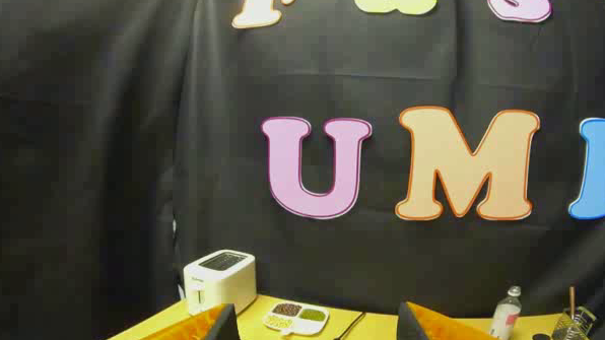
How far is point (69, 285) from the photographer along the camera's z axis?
66.3 centimetres

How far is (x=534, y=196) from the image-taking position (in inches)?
24.70

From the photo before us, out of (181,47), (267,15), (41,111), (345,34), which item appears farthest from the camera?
(181,47)

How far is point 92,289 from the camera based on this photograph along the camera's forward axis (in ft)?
2.400

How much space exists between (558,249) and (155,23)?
138.7 centimetres

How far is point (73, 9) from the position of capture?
0.601 m

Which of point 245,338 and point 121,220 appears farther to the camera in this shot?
point 121,220

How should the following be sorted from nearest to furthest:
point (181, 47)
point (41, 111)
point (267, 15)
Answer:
1. point (41, 111)
2. point (267, 15)
3. point (181, 47)

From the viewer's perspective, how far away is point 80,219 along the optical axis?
716mm

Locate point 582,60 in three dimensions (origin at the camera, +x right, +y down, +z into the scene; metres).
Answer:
(0.698, -0.309, 0.539)

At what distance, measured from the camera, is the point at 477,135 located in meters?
0.658

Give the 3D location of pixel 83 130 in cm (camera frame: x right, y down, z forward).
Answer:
(-58.1, -11.4, 71.3)

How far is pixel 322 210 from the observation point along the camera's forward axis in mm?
833

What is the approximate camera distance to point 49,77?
1.941ft

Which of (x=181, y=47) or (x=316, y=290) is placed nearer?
(x=316, y=290)

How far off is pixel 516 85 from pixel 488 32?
0.537ft

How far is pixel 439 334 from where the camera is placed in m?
0.109

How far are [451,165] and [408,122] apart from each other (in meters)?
0.150

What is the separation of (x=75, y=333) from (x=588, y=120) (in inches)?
59.25

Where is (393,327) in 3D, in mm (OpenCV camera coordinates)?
(228, 461, 720)

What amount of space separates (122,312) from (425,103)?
3.609 ft

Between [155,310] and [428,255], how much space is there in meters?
0.898
